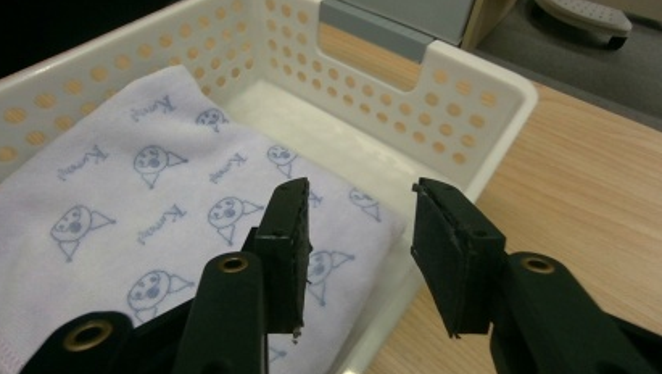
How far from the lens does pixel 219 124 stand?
0.223 meters

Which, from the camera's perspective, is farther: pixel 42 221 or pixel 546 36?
pixel 546 36

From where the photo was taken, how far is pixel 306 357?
143 mm

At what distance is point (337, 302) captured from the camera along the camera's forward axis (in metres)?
0.159

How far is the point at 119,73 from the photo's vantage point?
20.5 cm

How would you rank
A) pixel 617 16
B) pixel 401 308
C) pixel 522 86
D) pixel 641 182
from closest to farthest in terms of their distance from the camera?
pixel 401 308 → pixel 522 86 → pixel 641 182 → pixel 617 16

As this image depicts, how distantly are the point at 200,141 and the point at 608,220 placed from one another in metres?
0.266

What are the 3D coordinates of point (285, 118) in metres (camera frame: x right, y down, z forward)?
(-0.035, -0.053, 0.272)

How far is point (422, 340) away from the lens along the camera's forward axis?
179 millimetres

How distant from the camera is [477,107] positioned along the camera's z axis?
195 millimetres

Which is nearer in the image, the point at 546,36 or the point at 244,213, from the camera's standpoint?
the point at 244,213

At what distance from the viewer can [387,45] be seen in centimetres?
21.1

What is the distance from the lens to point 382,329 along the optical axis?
0.103 m

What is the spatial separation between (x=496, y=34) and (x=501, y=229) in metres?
1.440

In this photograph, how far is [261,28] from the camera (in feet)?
0.863

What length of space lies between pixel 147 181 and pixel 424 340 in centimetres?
17.4

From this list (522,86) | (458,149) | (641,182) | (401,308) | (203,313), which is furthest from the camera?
(641,182)

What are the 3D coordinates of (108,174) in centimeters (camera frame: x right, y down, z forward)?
(-12.5, -0.7, 19.6)

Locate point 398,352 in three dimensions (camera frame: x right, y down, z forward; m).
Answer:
(0.034, 0.083, 0.175)

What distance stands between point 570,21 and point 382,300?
5.281 feet

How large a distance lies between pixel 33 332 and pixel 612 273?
302 mm

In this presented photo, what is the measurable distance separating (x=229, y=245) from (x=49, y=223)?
0.309 ft

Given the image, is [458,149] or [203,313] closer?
[203,313]
